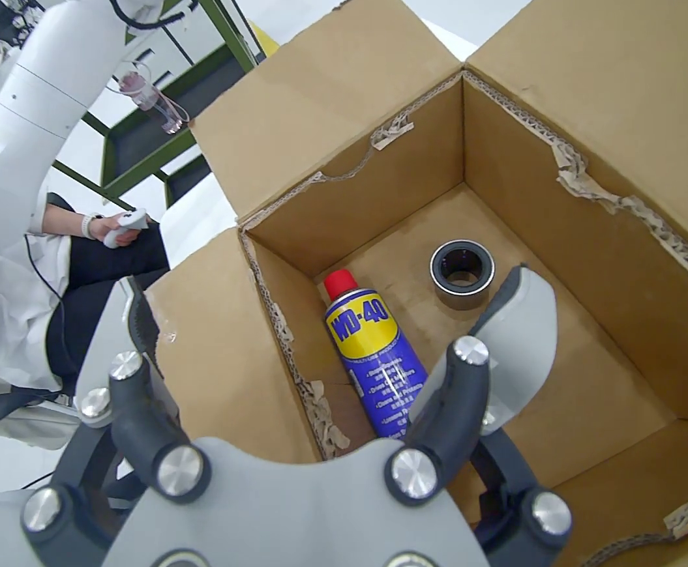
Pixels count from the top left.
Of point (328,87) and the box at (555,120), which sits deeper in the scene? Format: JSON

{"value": "point (328,87)"}

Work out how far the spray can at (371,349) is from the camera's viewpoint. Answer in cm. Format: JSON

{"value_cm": 28.9}

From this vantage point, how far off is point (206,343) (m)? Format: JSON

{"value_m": 0.239}

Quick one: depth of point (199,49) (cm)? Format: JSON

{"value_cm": 126.3}

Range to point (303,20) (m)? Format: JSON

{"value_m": 1.670}

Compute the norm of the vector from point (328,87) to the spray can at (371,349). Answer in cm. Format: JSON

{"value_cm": 23.4}

